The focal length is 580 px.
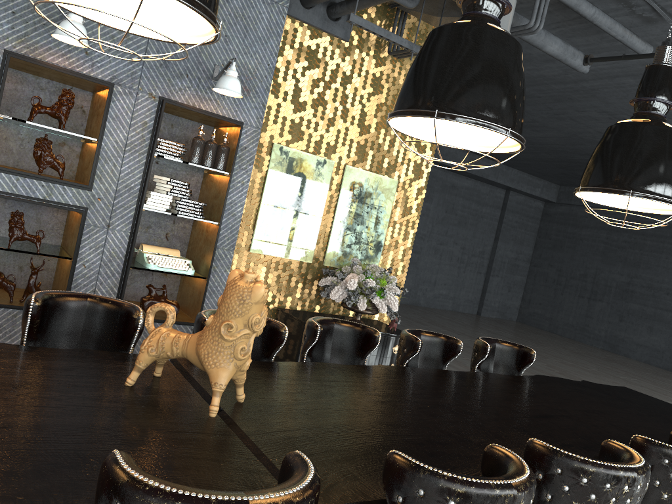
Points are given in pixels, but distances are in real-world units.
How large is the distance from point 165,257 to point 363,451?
351cm

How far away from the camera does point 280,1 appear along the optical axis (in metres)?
5.13

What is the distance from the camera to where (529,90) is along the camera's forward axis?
892cm

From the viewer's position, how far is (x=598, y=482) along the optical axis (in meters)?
1.90

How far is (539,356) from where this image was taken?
11.8 meters

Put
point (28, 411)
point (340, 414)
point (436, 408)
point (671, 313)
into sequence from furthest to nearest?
point (671, 313)
point (436, 408)
point (340, 414)
point (28, 411)

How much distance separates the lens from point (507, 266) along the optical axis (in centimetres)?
1758

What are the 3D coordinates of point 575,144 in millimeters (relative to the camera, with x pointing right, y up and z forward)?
(4814, 2054, 11712)

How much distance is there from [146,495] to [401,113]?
5.89ft

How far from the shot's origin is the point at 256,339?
3098 millimetres

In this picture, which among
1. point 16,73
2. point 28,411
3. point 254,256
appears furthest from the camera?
point 254,256

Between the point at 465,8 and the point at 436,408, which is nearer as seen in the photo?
the point at 465,8

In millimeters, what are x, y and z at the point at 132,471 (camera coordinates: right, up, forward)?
(-405, -450, 1162)

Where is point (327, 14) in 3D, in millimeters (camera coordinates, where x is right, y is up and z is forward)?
(-80, 2260, 5684)

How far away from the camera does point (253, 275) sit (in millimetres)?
2071

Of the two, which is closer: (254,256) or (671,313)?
(254,256)

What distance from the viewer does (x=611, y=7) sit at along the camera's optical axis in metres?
5.68

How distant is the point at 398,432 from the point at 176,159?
3292mm

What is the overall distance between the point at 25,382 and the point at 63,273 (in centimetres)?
298

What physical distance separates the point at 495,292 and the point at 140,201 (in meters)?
14.3

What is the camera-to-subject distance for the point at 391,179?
6383 mm

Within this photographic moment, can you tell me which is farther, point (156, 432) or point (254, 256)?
point (254, 256)

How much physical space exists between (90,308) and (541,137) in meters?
10.8
